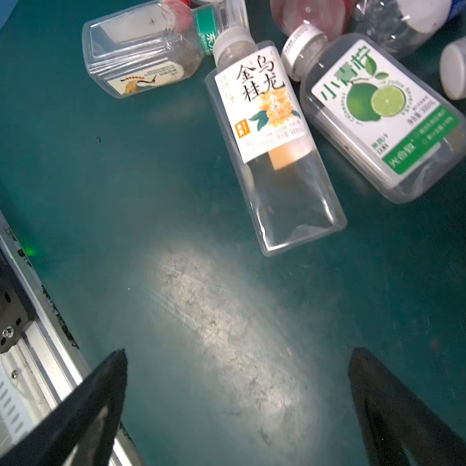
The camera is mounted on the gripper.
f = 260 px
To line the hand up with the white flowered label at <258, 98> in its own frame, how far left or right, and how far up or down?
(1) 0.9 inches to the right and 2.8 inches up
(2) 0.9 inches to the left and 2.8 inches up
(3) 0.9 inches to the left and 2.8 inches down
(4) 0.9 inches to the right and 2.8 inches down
(1) 0.9 inches to the right and 2.8 inches up
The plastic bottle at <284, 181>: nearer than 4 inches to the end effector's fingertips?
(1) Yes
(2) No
(2) No
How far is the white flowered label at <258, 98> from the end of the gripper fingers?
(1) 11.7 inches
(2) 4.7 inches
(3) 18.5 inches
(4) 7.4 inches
(4) 7.4 inches
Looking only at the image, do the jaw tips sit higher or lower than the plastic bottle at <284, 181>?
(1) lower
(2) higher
(1) lower
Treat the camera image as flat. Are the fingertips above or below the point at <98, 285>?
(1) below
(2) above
(1) below
